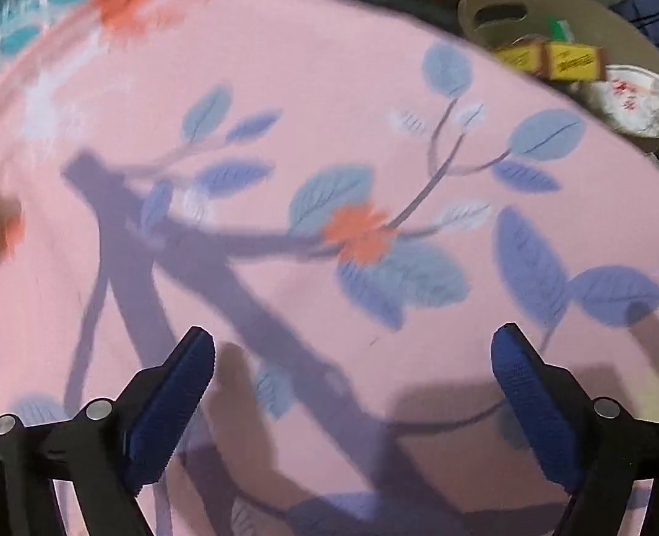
Which is further off, pixel (625, 71) or pixel (201, 136)? Answer: Pixel (625, 71)
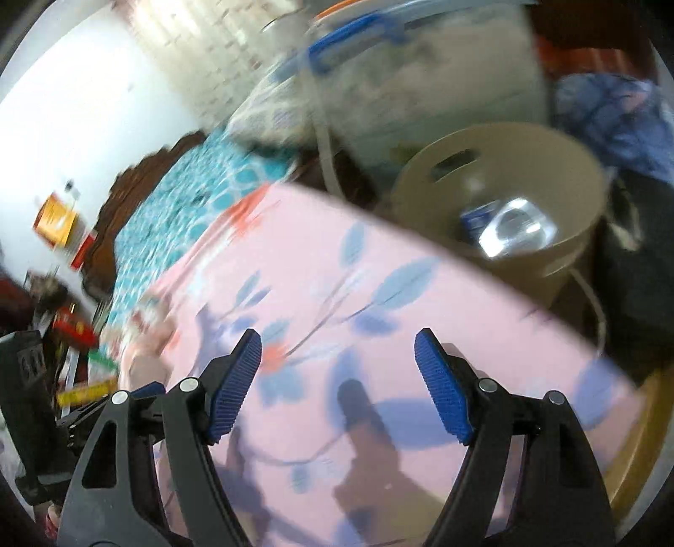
Which is further off, pixel (447, 260) or pixel (421, 120)? Answer: Pixel (421, 120)
